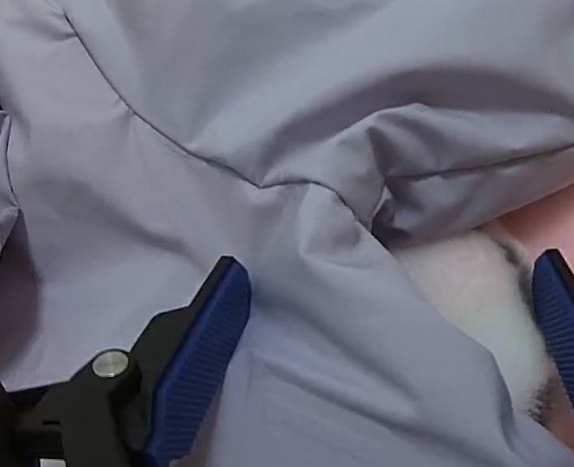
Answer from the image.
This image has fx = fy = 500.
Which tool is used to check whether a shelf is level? A spirit level.
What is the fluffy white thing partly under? It is partly under the greyish-purple fabric.
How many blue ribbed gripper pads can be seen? Two.
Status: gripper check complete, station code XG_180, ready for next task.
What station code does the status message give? XG_180
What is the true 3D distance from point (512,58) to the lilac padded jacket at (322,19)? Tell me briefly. Measured in 3D, the distance from point (512,58) to the lilac padded jacket at (322,19) is 5.3 centimetres.
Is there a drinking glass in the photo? No, there is no drinking glass in view.
